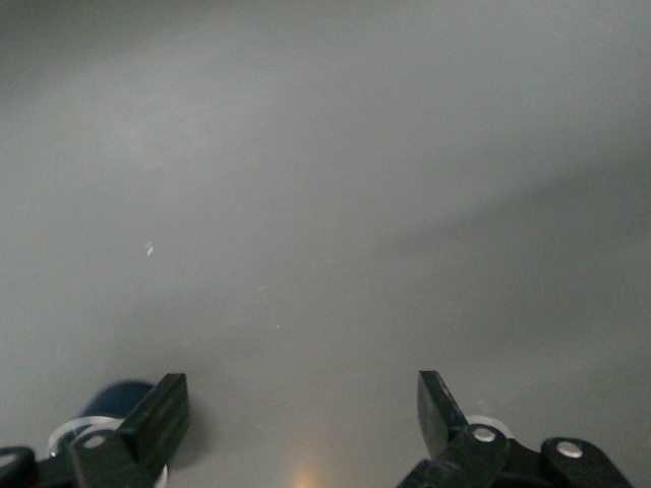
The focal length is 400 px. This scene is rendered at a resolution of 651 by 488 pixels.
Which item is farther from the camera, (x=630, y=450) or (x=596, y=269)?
(x=630, y=450)

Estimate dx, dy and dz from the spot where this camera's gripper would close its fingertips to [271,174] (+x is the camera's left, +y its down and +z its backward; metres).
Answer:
(0.065, -0.158, -0.348)

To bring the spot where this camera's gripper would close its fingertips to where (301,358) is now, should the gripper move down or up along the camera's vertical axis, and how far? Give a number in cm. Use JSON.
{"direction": "down", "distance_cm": 10.6}

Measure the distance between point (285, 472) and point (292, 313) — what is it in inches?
12.16

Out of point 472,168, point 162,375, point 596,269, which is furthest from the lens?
point 162,375

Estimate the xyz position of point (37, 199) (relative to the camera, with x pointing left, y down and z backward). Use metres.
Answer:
(0.398, -0.066, -0.532)

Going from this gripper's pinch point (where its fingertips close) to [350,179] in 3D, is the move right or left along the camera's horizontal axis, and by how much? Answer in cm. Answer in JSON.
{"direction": "right", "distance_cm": 3.8}

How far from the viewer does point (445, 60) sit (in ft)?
1.518

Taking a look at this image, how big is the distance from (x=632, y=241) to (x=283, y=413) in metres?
0.568

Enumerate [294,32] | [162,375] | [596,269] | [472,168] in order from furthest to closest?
[162,375]
[596,269]
[472,168]
[294,32]

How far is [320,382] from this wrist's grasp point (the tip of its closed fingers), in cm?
47.5

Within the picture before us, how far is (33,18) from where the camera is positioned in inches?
18.14

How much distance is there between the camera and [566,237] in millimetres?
529

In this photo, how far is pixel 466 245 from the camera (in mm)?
537

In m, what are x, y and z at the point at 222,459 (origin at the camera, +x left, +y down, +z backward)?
(0.183, 0.362, -0.672)

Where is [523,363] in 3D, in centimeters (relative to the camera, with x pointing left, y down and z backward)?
(-29.6, 17.5, -59.5)

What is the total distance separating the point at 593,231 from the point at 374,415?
42.0cm

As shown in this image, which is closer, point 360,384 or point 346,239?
point 346,239

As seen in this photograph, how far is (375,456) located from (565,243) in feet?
1.480

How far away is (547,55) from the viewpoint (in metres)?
0.458

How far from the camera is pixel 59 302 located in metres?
0.583

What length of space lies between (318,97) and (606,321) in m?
0.516

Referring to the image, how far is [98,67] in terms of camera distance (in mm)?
476

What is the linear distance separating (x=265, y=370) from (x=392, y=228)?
0.295m

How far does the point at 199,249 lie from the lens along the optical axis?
0.550m

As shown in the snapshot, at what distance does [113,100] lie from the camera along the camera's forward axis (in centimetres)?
48.8

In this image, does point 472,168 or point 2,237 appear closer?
point 472,168
